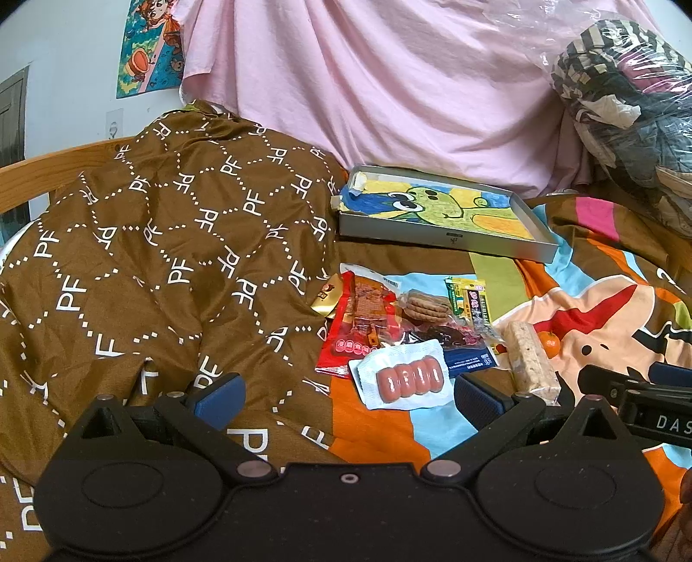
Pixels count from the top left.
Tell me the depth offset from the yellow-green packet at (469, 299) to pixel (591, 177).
8.0 inches
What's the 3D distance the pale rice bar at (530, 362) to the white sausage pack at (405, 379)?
5.4 inches
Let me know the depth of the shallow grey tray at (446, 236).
17.4 inches
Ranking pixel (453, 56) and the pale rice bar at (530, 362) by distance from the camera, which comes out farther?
pixel (453, 56)
